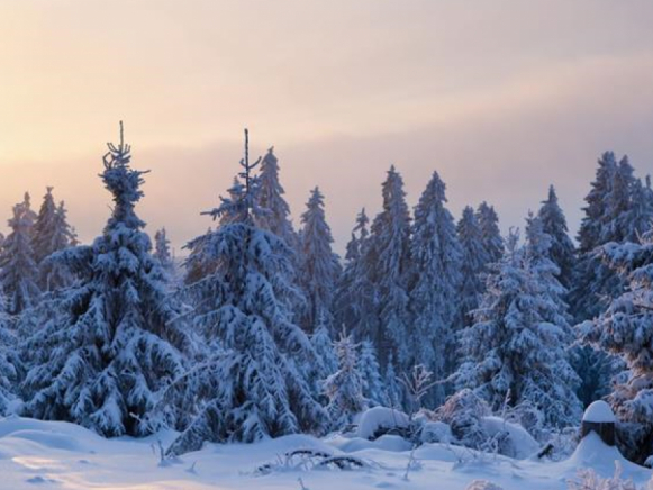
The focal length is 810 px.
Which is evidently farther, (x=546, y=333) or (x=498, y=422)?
(x=546, y=333)

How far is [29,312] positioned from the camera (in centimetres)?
3522

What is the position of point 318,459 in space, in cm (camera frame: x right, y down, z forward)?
(-12, 332, 1246)

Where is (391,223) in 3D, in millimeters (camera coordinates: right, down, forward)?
(4280, -1437, 54346)

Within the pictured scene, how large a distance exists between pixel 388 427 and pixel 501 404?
14966 millimetres

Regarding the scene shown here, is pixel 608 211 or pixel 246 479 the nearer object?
pixel 246 479

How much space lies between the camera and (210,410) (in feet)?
51.3

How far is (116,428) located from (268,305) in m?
7.31

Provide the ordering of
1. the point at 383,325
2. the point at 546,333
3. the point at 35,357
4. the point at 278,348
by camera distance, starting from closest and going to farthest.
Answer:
the point at 278,348, the point at 35,357, the point at 546,333, the point at 383,325

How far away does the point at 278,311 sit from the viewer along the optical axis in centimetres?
1640

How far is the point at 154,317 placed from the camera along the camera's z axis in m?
23.2

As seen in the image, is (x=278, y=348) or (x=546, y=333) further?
(x=546, y=333)

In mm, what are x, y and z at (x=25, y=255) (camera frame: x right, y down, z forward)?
(-18525, 638, 48188)

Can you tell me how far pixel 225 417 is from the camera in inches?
614

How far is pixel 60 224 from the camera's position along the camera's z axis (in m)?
55.3

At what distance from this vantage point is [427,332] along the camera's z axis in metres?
51.6

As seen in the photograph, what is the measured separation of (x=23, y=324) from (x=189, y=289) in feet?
86.6

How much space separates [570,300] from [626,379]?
34338 millimetres

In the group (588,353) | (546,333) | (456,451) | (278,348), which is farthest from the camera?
(588,353)

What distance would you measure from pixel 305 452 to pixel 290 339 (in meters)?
4.96

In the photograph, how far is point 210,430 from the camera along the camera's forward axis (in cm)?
1552

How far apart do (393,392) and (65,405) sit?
31.4 metres

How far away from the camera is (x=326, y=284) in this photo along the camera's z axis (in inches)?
2055
